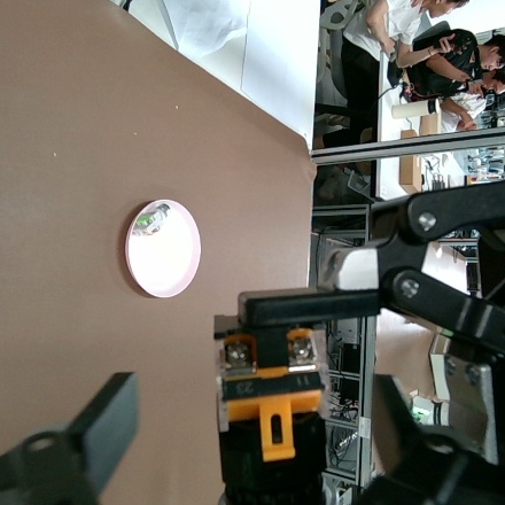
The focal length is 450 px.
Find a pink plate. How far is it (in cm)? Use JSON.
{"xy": [164, 247], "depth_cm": 82.5}
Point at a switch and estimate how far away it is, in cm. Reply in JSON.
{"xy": [271, 396], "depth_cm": 12.5}
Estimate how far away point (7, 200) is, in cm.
60.1
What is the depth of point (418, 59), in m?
2.412
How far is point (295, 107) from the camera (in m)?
1.310
